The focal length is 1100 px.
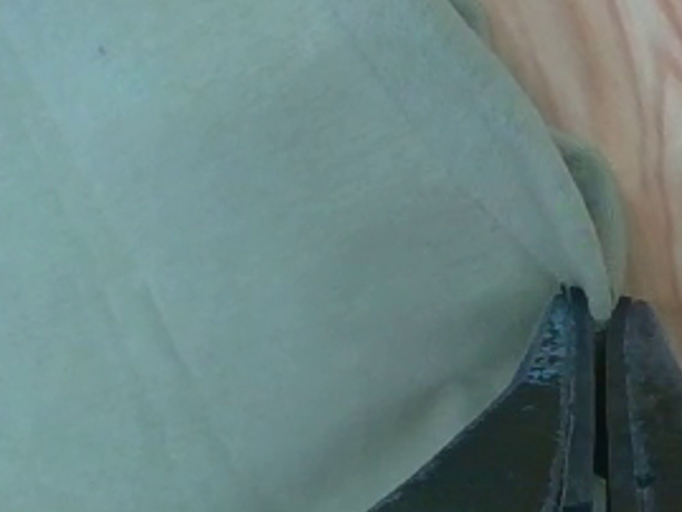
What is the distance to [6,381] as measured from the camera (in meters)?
0.206

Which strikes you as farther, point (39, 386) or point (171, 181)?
point (39, 386)

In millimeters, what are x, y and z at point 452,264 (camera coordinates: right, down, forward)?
(16, 1, 158)

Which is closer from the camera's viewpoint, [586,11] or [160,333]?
[586,11]

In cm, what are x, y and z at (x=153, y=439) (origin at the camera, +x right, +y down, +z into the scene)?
(-2.9, 3.0, 19.4)

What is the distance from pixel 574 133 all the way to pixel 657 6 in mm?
21

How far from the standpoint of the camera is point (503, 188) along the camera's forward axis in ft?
0.495

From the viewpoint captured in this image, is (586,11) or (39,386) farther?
(39,386)

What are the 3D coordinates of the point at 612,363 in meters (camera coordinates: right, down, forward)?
(0.028, 0.011, 0.113)

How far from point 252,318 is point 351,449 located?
2.5 cm

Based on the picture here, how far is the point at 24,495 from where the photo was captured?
211 millimetres

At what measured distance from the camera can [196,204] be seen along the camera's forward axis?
177 mm

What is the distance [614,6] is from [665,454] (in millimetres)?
71

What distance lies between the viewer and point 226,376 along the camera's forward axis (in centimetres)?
18.3

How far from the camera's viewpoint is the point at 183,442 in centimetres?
19.1

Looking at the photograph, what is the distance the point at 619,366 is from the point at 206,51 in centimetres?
8.5

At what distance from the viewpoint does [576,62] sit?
0.470 ft

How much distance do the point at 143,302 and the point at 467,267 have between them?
0.057m

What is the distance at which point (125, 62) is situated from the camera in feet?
0.581

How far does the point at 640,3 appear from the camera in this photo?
137 millimetres

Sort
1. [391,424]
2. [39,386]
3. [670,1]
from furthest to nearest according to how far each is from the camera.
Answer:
[39,386]
[391,424]
[670,1]

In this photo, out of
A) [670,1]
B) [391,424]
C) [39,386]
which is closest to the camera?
[670,1]
